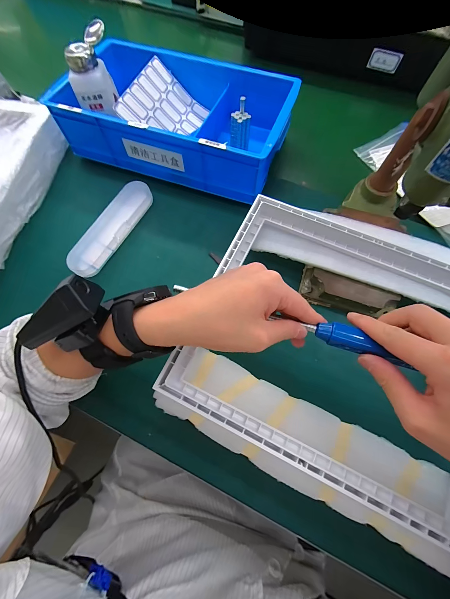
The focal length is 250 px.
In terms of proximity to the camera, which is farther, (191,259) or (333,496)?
(191,259)

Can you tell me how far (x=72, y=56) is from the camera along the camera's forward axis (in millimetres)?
336

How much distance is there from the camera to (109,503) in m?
0.418

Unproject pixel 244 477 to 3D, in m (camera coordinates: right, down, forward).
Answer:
(0.023, 0.208, 0.289)

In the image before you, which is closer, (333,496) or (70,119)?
(333,496)

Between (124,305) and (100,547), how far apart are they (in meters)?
0.389

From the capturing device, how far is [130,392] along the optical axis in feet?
1.041

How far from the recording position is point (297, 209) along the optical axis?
0.322 m

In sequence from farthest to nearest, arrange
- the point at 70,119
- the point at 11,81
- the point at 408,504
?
the point at 11,81 → the point at 70,119 → the point at 408,504

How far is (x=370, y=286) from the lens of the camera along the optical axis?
1.052ft

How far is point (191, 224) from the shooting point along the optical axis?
0.407m

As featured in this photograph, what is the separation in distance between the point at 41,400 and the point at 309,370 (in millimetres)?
304

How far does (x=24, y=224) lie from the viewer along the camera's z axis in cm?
40.6

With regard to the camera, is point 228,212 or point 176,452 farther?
point 228,212

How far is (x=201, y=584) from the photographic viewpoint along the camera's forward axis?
0.882ft

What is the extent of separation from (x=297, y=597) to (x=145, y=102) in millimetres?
694

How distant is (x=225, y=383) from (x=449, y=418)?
0.193 meters

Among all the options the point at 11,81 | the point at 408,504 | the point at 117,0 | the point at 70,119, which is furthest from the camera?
the point at 11,81

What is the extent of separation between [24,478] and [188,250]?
31.1 cm

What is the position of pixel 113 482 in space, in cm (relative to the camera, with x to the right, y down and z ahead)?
(-20.0, 32.9, 44.3)

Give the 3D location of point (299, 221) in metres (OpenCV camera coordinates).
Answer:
(0.101, -0.105, 0.332)

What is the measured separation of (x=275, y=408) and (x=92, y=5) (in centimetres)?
106.2

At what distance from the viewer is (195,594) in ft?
0.840
